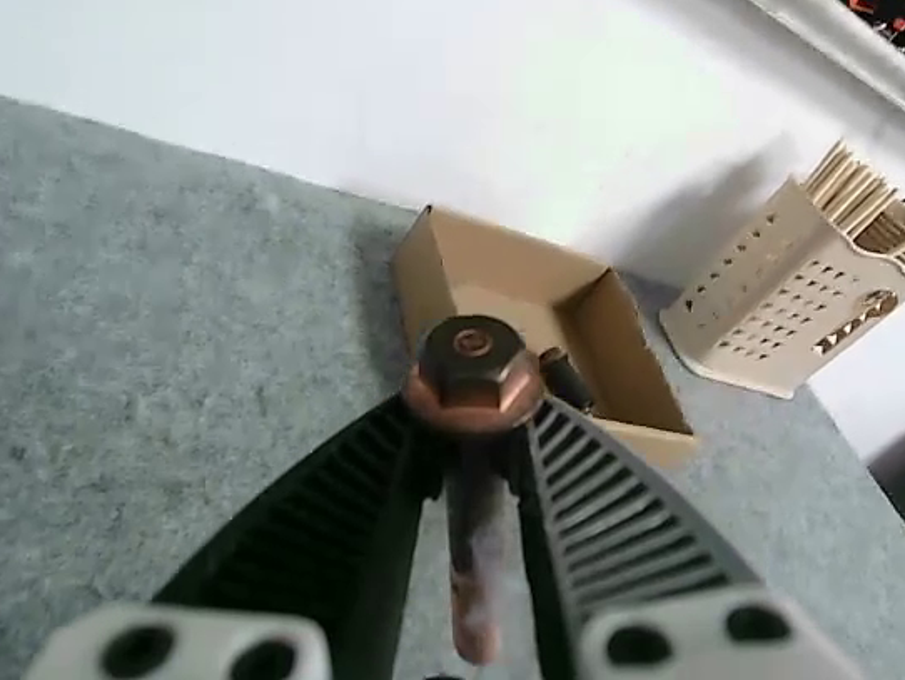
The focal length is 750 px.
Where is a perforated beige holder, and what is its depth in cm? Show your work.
Position in the image: (812, 274)
Endpoints: (712, 378), (894, 196)
Size in the image = √((894 - 712)² + (378 - 196)²) = 257 px
True size ≈ 19.2 cm
Depth = focal length · true size / size in the image = 750 · 19.2 / 257 = 56.0 cm
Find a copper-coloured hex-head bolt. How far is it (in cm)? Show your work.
Position in the image: (475, 383)
Endpoints: (420, 353), (537, 405)
Size in the image = √((537 - 420)² + (405 - 353)²) = 128 px
True size ≈ 2.0 cm
Depth = focal length · true size / size in the image = 750 · 2.0 / 128 = 11.7 cm
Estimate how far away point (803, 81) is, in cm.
55.9
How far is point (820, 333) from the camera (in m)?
0.596
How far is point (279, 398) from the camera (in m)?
0.353
